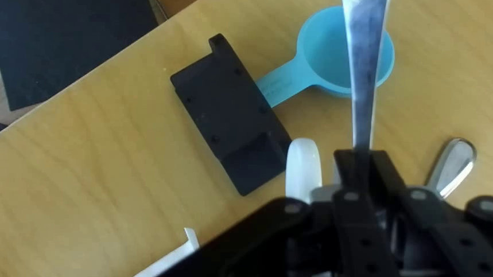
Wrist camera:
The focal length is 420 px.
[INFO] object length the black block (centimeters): 9.9
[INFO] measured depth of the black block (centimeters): 25.9
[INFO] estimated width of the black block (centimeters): 4.5
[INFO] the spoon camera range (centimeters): 15.9
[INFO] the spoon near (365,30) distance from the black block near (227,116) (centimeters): 12.4
